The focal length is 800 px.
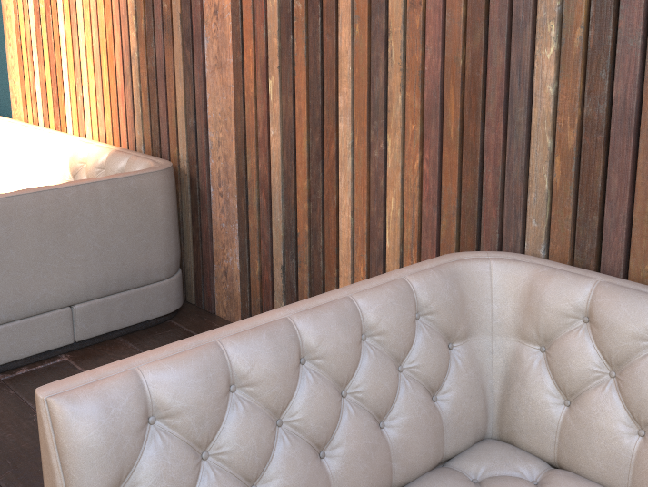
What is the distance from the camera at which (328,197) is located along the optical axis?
361cm

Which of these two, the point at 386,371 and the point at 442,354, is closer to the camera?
the point at 386,371

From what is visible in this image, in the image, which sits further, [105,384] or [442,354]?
[442,354]

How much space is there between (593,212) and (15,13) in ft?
15.5

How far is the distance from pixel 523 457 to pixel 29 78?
469 centimetres

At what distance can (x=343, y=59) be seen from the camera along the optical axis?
335 cm

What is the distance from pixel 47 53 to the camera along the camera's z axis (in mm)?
5509

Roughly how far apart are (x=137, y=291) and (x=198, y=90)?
43.7 inches

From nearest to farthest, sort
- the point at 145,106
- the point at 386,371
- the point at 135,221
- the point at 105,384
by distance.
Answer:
1. the point at 105,384
2. the point at 386,371
3. the point at 135,221
4. the point at 145,106

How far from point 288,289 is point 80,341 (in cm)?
110

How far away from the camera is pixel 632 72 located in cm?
245

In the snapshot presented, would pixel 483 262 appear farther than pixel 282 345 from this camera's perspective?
Yes

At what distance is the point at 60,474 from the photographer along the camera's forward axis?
1.84 metres

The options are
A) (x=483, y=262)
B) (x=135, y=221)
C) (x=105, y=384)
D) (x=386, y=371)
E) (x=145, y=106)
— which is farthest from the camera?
(x=145, y=106)

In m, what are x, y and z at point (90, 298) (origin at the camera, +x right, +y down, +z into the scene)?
(-1.18, 0.27, 4.07)

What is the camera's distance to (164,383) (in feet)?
6.44

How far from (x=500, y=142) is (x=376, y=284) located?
755mm

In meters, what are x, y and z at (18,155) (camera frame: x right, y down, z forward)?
(-2.16, -0.62, 5.60)

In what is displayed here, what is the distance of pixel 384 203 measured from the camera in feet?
11.0

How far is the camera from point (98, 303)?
4.10 m

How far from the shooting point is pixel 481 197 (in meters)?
3.00

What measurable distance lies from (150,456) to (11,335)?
218 cm

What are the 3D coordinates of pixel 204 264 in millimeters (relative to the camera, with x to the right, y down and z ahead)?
(-673, 116, 4511)
